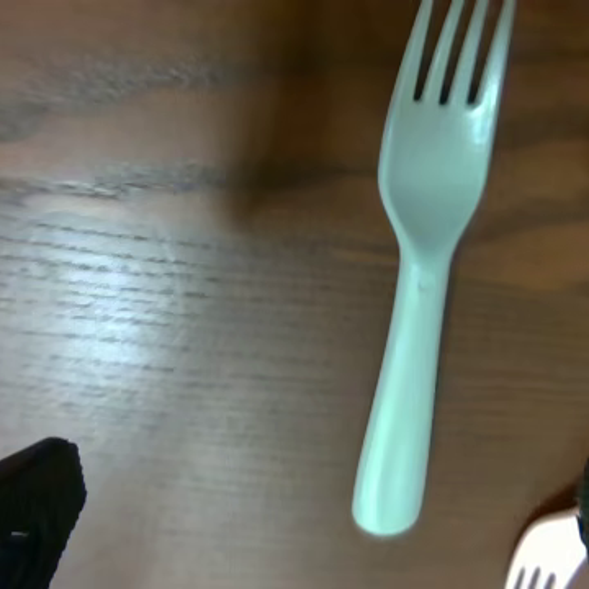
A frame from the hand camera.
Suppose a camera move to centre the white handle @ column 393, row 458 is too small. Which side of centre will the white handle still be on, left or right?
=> right
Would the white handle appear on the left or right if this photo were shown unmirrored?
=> right
